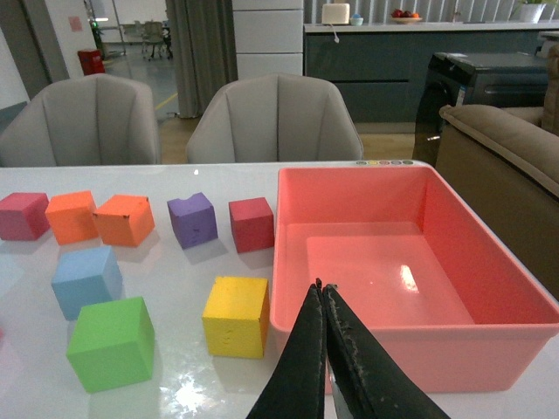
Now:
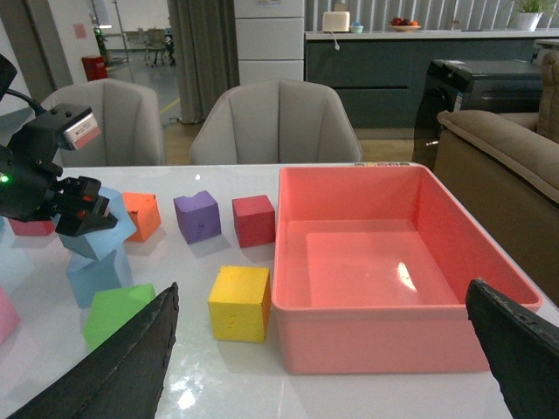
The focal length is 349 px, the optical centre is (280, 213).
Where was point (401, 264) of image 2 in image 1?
[406, 271]
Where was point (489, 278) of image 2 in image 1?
[503, 289]
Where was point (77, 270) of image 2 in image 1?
[62, 281]
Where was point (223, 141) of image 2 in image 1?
[220, 138]
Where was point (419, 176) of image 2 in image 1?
[425, 177]
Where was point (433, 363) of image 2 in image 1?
[443, 383]
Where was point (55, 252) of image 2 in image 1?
[42, 259]
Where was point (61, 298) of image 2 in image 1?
[48, 308]
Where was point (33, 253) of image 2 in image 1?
[20, 259]
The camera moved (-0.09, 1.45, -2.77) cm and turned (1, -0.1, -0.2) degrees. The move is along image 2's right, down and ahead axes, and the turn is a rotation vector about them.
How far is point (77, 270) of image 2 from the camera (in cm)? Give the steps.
Same point in image 1: (62, 281)
Lens distortion: small
Corrected for the turn = (62, 281) rotated by (-1, 0.1, 0.2) degrees = (62, 287)
Shift in y = 287 − 270 = 17 px
Pixels from centre = 287 − 213 = 74 px
Depth = (focal length × move down − pixels from centre × move ahead) ÷ shift = (349 × 1.45 − 74 × (-2.77)) ÷ 17 = (506.05 − (-204.98)) ÷ 17 = 711.03 ÷ 17 = 41.8 cm
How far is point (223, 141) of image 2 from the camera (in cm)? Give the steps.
Same point in image 1: (220, 138)
Lens distortion: small
Corrected for the turn = (220, 138) rotated by (-1, 0.1, 0.2) degrees = (221, 144)
Shift in y = 144 − 141 = 3 px, too small to triangulate
Depth by eye ≈ 101.9 cm
